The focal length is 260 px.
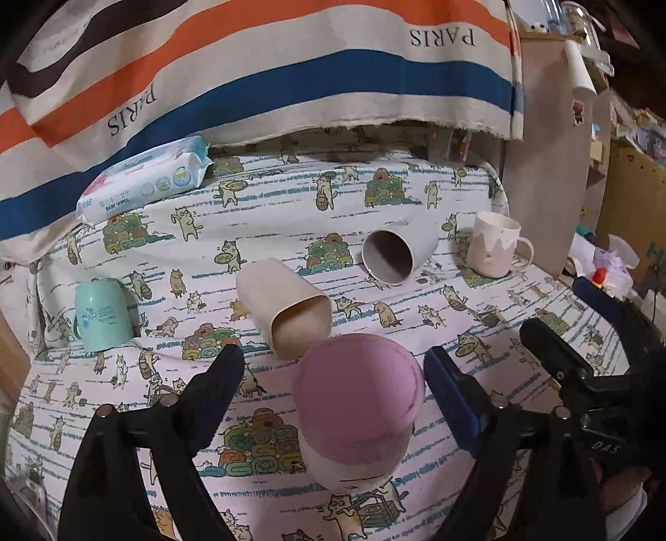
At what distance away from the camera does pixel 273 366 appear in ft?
0.785

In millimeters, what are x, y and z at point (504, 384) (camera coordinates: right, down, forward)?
(177, 109, 203)

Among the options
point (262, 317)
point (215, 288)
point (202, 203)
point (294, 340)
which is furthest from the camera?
point (215, 288)

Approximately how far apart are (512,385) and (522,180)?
1.385 feet

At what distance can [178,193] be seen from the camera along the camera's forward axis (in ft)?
0.925

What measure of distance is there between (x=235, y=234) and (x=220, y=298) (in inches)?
3.70

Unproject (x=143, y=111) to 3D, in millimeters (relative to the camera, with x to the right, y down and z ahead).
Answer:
(-292, -257, 250)

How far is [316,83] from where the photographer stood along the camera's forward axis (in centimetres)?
27.5

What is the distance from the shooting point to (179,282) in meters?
0.337

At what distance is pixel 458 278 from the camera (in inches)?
13.93

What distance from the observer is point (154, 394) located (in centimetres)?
20.1

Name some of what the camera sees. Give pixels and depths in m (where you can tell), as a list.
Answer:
- beige cup (287, 312)
- grey cup (393, 258): 0.397 m
- pink-and-white mug (493, 246): 0.340 m
- mint cup (104, 316)
- pink cup (358, 412): 0.100 m

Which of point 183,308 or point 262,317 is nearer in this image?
point 262,317

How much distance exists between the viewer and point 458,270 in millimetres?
427

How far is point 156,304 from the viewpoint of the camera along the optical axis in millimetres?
323

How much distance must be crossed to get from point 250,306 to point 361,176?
24.2 centimetres

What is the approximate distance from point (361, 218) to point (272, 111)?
215mm

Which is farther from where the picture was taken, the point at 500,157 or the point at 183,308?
the point at 500,157
